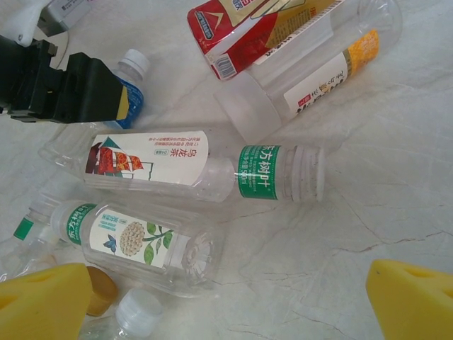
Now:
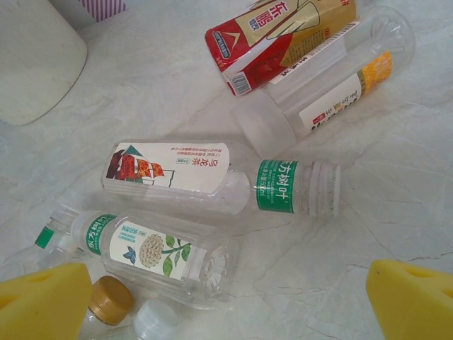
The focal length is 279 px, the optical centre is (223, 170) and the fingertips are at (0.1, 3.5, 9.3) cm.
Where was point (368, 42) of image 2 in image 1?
[355, 20]
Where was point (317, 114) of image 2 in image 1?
[302, 95]
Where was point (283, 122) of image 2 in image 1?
[268, 105]
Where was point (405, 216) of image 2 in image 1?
[392, 198]
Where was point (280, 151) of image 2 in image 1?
[265, 136]
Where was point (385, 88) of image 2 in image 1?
[372, 68]
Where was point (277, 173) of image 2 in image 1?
[258, 160]
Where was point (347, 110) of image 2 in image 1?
[333, 92]
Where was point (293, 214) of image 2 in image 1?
[277, 200]
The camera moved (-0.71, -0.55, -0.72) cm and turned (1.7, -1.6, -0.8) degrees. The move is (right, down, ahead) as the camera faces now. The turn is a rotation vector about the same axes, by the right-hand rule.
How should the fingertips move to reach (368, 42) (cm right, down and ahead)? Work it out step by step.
Match in image 1: (355, 20)
Lens distortion: small
With the camera's turn undone = (355, 20) rotated by (-1.7, 1.6, 0.8) degrees = (365, 30)
Parallax in y = 30 - 42 = -12 px
Pixels from centre = 30 - 170 = -140 px
Depth = (focal length * move down - pixels from centre * move ahead) / parallax = (279 * (-0.55) - (-140) * (-0.72)) / (-12) = (-153.45 - 100.8) / (-12) = -254.25 / (-12) = 21.2 cm
Right of the camera ≈ 11.2 cm
Down from the camera ≈ -9.9 cm
From the fingertips = (right, down, depth) - fingertips = (11.2, -9.9, 21.2) - (0.1, 3.5, 9.3) = (11.1, -13.4, 11.9) cm
Between the fingers? no
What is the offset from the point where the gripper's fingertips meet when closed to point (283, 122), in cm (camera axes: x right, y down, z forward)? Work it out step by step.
Match in image 1: (268, 105)
Lens distortion: small
With the camera's turn undone = (268, 105) rotated by (-1.7, 1.6, 0.8) degrees = (277, 114)
Parallax in y = 114 - 122 = -8 px, too small to triangulate
Depth by eye ≈ 22.4 cm
Right of the camera = (x - centre x) * depth / focal length = (283 - 223) * 22.4 / 279 = 4.8 cm
Down from the camera = (y - centre y) * depth / focal length = (122 - 170) * 22.4 / 279 = -3.9 cm
From the fingertips = (right, down, depth) - fingertips = (4.8, -3.9, 22.4) - (0.1, 3.5, 9.3) = (4.7, -7.4, 13.1) cm
Between the fingers? no
